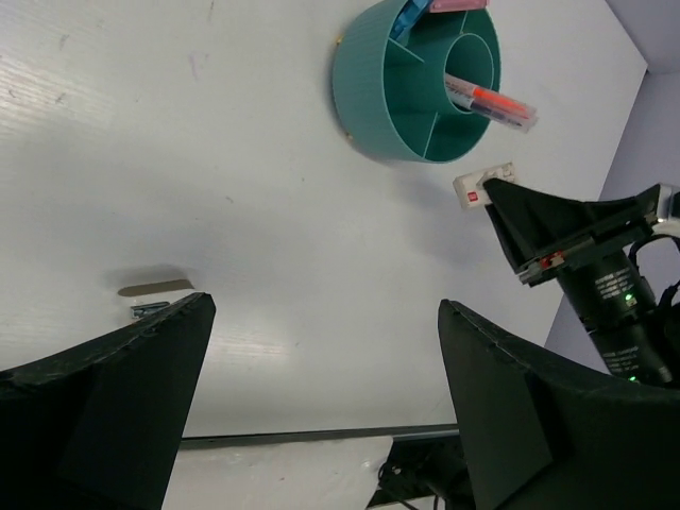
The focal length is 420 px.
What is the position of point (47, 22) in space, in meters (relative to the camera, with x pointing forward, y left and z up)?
(0.278, 0.197, 0.159)

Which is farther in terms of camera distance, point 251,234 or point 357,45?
point 251,234

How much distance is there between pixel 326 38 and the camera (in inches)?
15.42

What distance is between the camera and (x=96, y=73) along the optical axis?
300 millimetres

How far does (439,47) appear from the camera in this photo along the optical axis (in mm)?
332

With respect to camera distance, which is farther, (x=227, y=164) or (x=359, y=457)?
(x=359, y=457)

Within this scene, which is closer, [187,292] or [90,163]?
[90,163]

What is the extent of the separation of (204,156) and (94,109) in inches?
3.41

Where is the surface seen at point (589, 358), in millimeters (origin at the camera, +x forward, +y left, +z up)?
(762, -459, -184)

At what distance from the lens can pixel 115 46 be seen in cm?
30.2

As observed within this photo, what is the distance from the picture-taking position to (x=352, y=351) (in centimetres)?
50.9

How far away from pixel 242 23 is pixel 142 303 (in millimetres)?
245

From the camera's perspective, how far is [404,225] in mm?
507

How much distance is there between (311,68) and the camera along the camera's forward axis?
39.0 cm

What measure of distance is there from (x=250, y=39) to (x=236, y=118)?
0.218 feet

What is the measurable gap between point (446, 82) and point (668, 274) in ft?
1.969

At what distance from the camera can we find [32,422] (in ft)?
0.212
